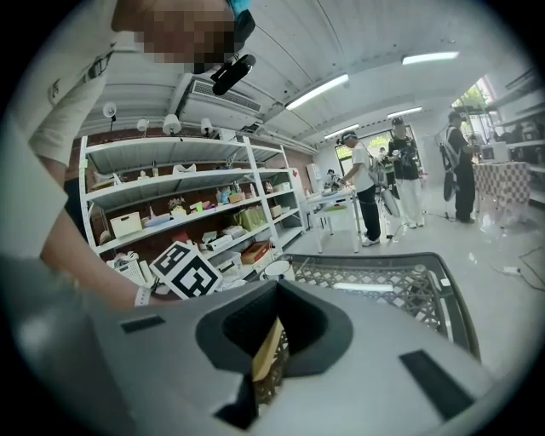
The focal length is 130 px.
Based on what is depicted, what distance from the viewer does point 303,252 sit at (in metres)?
1.97

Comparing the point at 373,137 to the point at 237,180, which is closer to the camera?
the point at 237,180

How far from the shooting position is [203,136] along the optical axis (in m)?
1.90

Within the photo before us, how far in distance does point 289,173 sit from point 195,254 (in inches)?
104.95

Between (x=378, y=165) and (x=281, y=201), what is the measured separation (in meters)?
2.05

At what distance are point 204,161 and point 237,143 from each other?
624 millimetres

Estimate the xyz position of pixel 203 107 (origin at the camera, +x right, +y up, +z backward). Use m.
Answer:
(-1.066, 1.598, -1.403)

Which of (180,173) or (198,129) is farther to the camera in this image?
(198,129)

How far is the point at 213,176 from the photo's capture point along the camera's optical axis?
1412mm

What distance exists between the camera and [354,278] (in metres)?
0.33

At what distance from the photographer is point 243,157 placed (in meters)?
2.24

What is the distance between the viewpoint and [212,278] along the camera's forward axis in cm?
17.2

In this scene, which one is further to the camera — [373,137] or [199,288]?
[373,137]

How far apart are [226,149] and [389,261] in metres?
2.06

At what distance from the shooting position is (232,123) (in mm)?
2034

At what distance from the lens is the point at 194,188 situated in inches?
65.66

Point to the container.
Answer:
[269, 351]

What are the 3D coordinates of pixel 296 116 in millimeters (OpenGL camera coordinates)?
(554, 2621, -2844)
